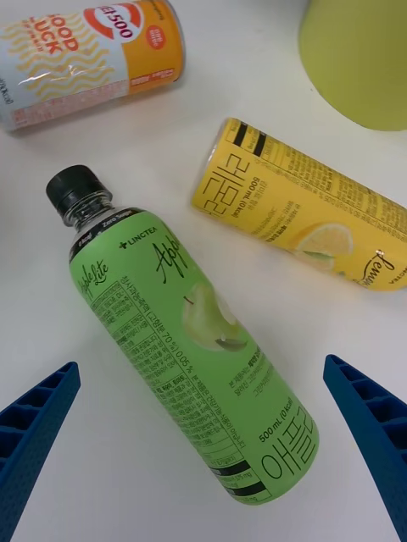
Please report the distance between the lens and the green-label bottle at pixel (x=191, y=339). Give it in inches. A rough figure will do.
6 in

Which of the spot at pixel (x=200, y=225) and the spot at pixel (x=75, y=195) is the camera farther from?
the spot at pixel (x=200, y=225)

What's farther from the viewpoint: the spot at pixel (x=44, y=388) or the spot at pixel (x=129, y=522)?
the spot at pixel (x=129, y=522)

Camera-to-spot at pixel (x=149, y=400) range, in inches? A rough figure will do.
8 in

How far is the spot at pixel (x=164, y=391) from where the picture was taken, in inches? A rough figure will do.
7 in

